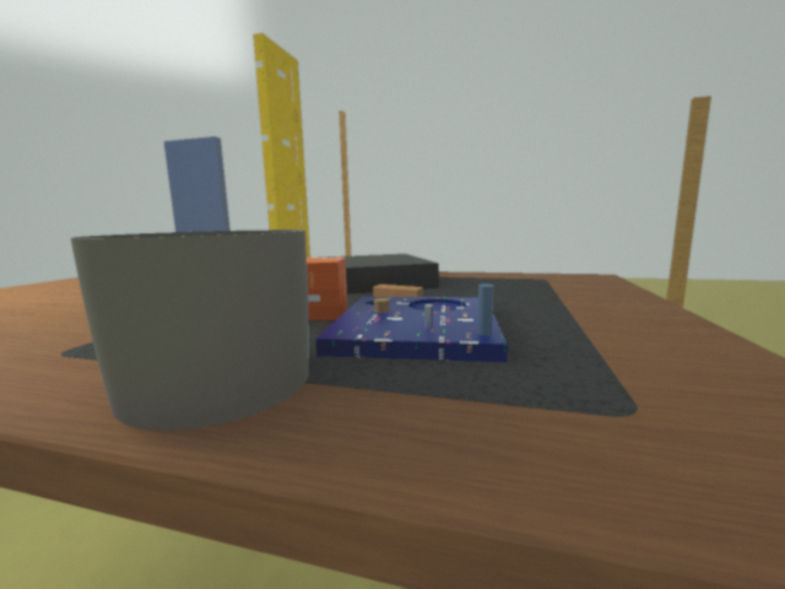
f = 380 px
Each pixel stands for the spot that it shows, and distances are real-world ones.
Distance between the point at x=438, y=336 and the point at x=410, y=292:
16 cm
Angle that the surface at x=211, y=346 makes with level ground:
88 deg
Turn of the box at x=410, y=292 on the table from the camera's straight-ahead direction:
63 deg
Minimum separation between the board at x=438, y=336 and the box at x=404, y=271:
8 cm
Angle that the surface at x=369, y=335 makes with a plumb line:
88 deg
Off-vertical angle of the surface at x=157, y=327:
2 deg
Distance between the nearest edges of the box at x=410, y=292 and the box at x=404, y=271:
3 cm
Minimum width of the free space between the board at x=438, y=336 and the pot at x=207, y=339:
1 cm
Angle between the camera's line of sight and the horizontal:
11 deg
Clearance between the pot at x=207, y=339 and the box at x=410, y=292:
18 cm
